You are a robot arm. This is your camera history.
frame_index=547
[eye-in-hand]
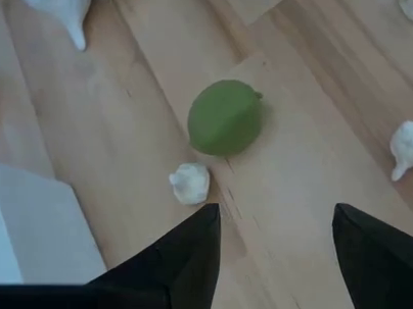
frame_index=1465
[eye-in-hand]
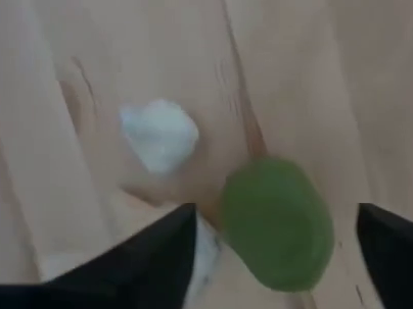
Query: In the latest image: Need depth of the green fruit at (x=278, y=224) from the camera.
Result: 13.2 cm.
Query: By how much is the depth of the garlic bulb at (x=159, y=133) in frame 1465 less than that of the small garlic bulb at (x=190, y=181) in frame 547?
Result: 10.3 cm.
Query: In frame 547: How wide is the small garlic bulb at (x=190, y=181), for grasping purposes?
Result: 2.9 cm.
